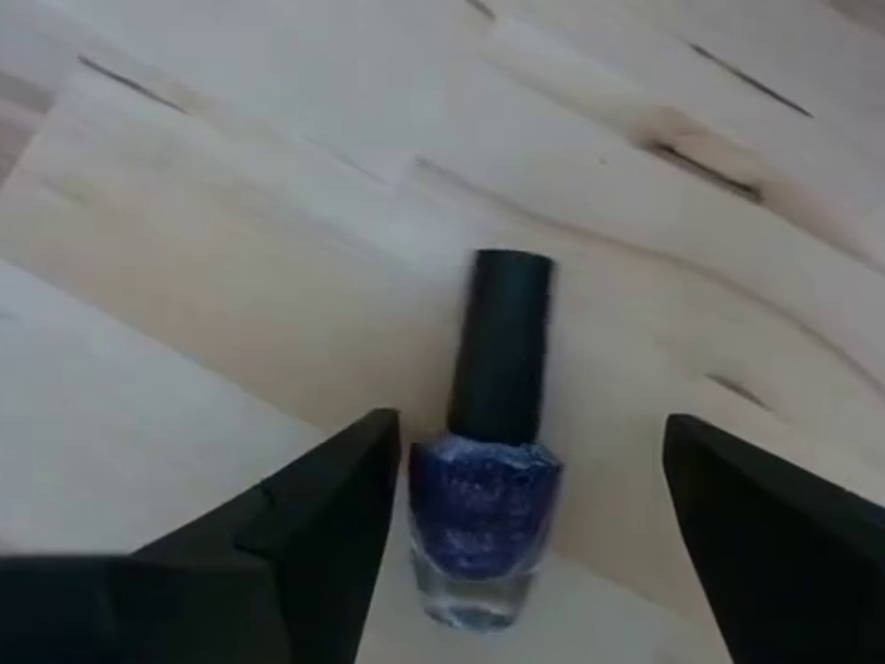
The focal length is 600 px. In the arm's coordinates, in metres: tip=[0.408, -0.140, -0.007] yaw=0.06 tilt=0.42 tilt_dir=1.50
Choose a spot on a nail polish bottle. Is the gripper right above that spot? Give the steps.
Nail polish bottle: pixel (485, 473)
Where the gripper would land: (534, 436)
Gap right in the picture ~ -0.009 m
Gap up in the picture ~ -0.004 m
Picture right, in the arm's axes = (cos(yaw), sin(yaw)) = (cos(0.06), sin(0.06)) = (0.998, 0.060)
Picture up, in the arm's axes = (-sin(yaw), cos(yaw)) = (-0.060, 0.998)
Move = gap right * picture right + gap up * picture up = -0.009 * (0.998, 0.060) + (-0.004) * (-0.060, 0.998) = (-0.009, -0.005) m
Target = tip + move = (0.408, -0.140) + (-0.009, -0.005) = (0.399, -0.145) m
Length of the move = sqrt((-0.009)**2 + (-0.005)**2) = 0.010 m
Lined up (within 0.02 m)? 0.010 < 0.02, so yes
